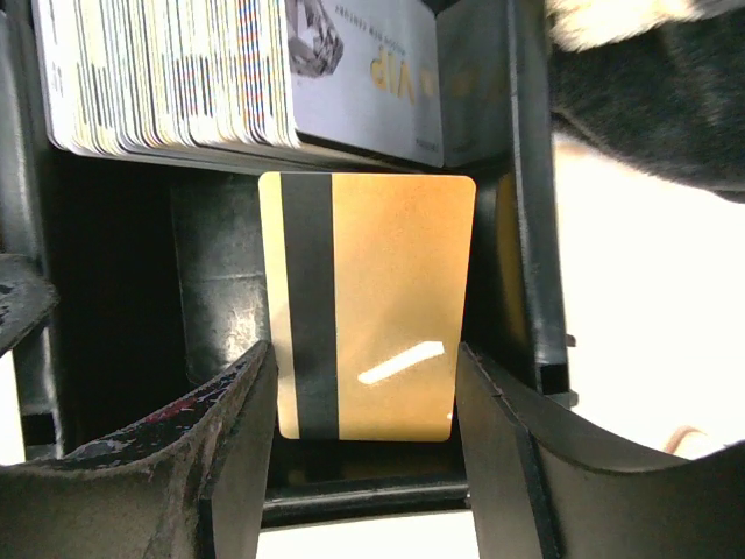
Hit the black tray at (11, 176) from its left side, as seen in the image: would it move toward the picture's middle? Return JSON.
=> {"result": "yes"}
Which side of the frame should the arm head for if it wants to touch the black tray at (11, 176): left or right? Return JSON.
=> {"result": "left"}
